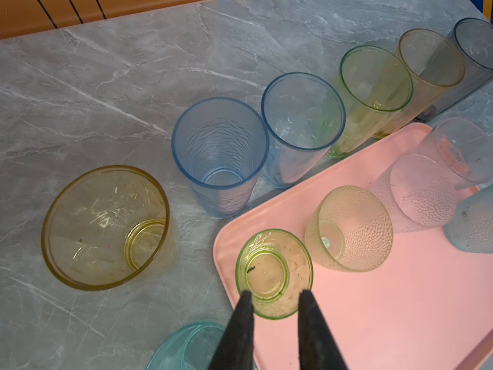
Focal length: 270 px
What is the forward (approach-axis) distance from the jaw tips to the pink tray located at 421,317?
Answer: It's 15.1 cm.
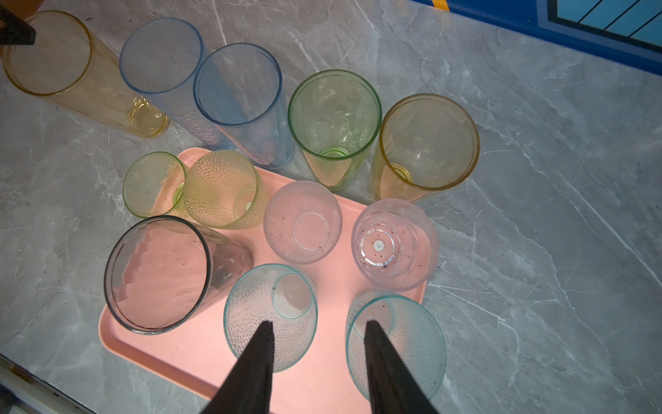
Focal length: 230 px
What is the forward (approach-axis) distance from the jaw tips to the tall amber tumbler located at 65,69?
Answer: It's 22.9 cm.
